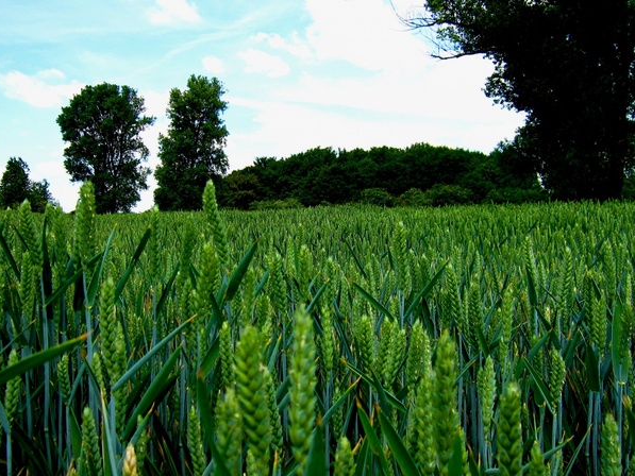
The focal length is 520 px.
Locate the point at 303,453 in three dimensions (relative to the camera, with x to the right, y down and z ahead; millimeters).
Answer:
(-9, 143, 347)

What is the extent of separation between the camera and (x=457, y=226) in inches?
188

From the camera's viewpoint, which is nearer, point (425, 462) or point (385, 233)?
point (425, 462)

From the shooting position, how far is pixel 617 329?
0.82m

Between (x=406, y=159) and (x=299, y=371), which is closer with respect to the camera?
(x=299, y=371)

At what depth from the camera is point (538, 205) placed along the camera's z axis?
29.1 feet

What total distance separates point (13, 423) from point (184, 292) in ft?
1.20

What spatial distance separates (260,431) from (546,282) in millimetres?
1585

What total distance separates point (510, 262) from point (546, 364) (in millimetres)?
1056

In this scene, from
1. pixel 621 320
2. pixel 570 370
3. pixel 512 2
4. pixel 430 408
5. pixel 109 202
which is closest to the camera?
pixel 430 408

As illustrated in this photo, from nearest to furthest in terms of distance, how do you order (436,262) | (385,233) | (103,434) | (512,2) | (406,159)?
(103,434)
(436,262)
(385,233)
(512,2)
(406,159)

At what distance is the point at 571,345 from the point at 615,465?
53 cm

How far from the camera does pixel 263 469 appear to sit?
36 centimetres

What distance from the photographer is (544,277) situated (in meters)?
1.51

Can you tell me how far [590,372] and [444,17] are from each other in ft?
69.1

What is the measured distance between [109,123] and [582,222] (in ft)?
148

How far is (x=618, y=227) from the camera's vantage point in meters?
4.03

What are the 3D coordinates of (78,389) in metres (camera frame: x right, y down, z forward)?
(-0.48, 0.30, 1.04)

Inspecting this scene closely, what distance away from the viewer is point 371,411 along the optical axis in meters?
0.89

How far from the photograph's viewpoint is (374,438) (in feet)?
1.78

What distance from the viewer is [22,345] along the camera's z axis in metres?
0.99

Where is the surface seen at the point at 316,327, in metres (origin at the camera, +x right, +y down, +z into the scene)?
(0.00, 0.19, 1.11)

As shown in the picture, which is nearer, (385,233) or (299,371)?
(299,371)
